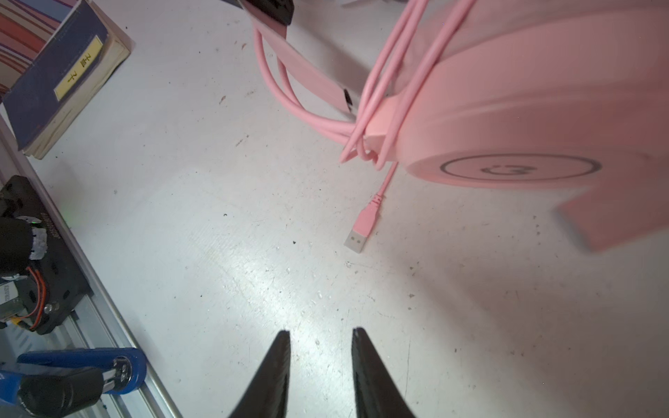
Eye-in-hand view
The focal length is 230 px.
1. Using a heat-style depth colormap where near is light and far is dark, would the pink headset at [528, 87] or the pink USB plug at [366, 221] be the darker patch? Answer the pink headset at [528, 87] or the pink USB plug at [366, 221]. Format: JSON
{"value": "the pink USB plug"}
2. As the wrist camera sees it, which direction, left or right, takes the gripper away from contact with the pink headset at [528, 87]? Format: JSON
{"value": "left"}
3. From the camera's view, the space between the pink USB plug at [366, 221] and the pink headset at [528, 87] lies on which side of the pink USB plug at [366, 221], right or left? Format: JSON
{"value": "right"}
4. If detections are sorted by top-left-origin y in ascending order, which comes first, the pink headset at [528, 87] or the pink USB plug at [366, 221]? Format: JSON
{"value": "the pink headset"}
